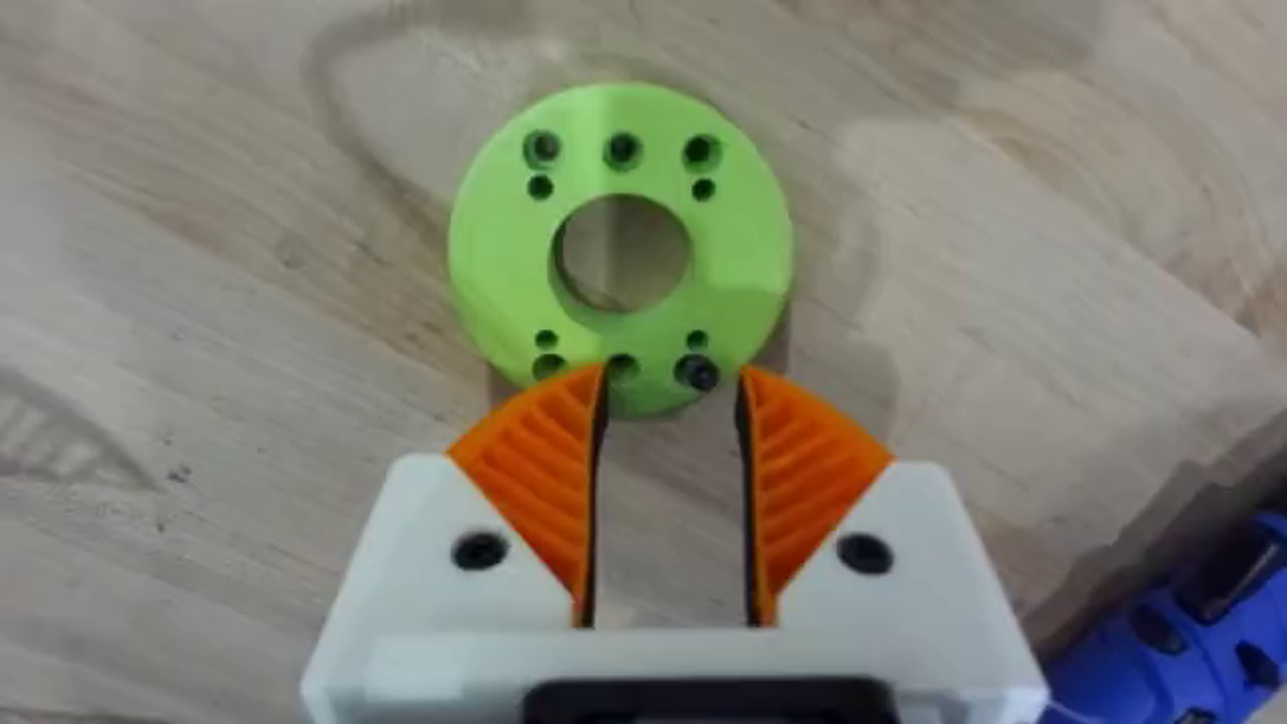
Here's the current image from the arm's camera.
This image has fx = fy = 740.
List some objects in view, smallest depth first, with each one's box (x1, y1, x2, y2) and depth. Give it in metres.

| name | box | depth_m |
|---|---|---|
| black screw | [837, 533, 893, 575] | 0.091 |
| black screw | [452, 531, 509, 571] | 0.093 |
| green round plastic disc | [448, 82, 792, 416] | 0.172 |
| black screw | [674, 354, 720, 392] | 0.196 |
| blue power tool | [1042, 511, 1287, 724] | 0.224 |

